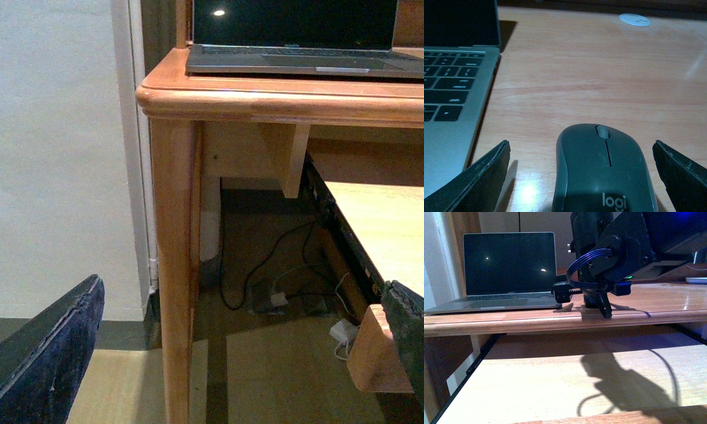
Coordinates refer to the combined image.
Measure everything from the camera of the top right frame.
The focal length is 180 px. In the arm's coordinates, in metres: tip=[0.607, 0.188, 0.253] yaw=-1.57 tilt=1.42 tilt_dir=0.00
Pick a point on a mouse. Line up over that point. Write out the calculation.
Mouse: at (603, 170)
Going straight down, the gripper lands at: (578, 150)
Error right in the picture ≈ 0.012 m
Error up in the picture ≈ -0.014 m
Picture right, in the arm's axes = (cos(yaw), sin(yaw)) = (cos(-1.57), sin(-1.57)) = (0.001, -1.000)
Picture up, in the arm's axes = (-sin(yaw), cos(yaw)) = (1.000, 0.001)
Move = error right × picture right + error up × picture up = 0.012 × (0.001, -1.000) + (-0.014) × (1.000, 0.001) = (-0.014, -0.012) m
Target = tip + move = (0.607, 0.188) + (-0.014, -0.012) = (0.593, 0.176) m
Length of the move = √((-0.014)² + (-0.012)²) = 0.018 m
Lined up to begin with (within 0.02 m)? 0.018 < 0.02, so yes
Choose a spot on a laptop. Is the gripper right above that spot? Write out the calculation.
Laptop: at (450, 88)
Going straight down, the gripper lands at: (578, 150)
Error right in the picture ≈ -0.111 m
Error up in the picture ≈ 0.067 m
Picture right, in the arm's axes = (cos(yaw), sin(yaw)) = (cos(-1.57), sin(-1.57)) = (0.001, -1.000)
Picture up, in the arm's axes = (-sin(yaw), cos(yaw)) = (1.000, 0.001)
Move = error right × picture right + error up × picture up = -0.111 × (0.001, -1.000) + 0.067 × (1.000, 0.001) = (0.067, 0.111) m
Target = tip + move = (0.607, 0.188) + (0.067, 0.111) = (0.674, 0.299) m
Length of the move = √(0.067² + 0.111²) = 0.130 m
Lined up (within 0.02 m)? 0.130 ≥ 0.02, so no
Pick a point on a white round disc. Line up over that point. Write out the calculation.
White round disc: at (634, 20)
Going straight down, the gripper lands at: (578, 150)
Error right in the picture ≈ 0.135 m
Error up in the picture ≈ 0.344 m
Picture right, in the arm's axes = (cos(yaw), sin(yaw)) = (cos(-1.57), sin(-1.57)) = (0.001, -1.000)
Picture up, in the arm's axes = (-sin(yaw), cos(yaw)) = (1.000, 0.001)
Move = error right × picture right + error up × picture up = 0.135 × (0.001, -1.000) + 0.344 × (1.000, 0.001) = (0.344, -0.135) m
Target = tip + move = (0.607, 0.188) + (0.344, -0.135) = (0.951, 0.053) m
Length of the move = √(0.344² + (-0.135)²) = 0.370 m
Lined up to begin with (within 0.02 m)? 0.370 ≥ 0.02, so no
